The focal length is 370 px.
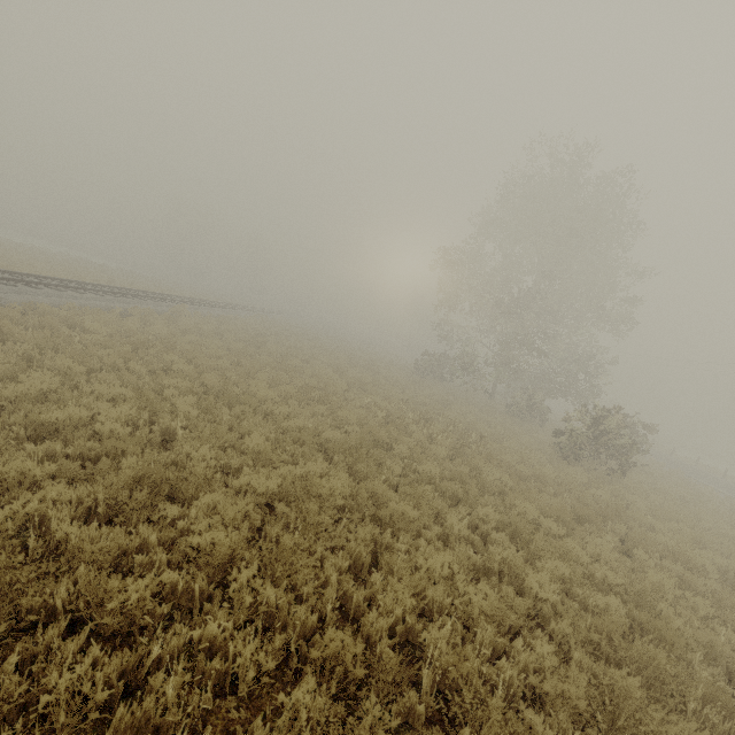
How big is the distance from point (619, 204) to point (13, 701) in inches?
1310

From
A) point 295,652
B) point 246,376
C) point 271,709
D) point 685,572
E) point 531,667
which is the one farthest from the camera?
point 246,376

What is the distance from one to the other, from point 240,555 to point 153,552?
0.99 m

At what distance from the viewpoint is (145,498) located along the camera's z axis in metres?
5.07

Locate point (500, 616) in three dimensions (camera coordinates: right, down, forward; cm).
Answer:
(184, 346, 511)

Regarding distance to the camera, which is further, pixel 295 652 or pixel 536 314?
pixel 536 314

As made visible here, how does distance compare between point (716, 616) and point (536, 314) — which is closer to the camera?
point (716, 616)

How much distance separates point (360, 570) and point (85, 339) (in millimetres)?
10932

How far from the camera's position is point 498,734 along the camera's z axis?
338 centimetres

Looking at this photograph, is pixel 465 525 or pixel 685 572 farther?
pixel 685 572

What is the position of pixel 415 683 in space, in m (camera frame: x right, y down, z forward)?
(0.52, 3.44, 4.00)

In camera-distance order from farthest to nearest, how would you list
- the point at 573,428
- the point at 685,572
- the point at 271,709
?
the point at 573,428 > the point at 685,572 > the point at 271,709

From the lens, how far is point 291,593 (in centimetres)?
458

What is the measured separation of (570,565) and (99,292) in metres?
21.8

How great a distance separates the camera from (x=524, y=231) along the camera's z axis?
86.9 feet

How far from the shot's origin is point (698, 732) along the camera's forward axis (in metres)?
4.00

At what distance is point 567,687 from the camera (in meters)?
3.83

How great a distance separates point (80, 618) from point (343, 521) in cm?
348

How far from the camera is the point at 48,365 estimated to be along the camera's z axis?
8.66 m

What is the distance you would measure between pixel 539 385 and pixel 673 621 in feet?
76.4

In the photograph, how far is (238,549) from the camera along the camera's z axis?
176 inches

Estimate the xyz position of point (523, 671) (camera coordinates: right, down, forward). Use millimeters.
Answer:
(1858, 3626, 4387)
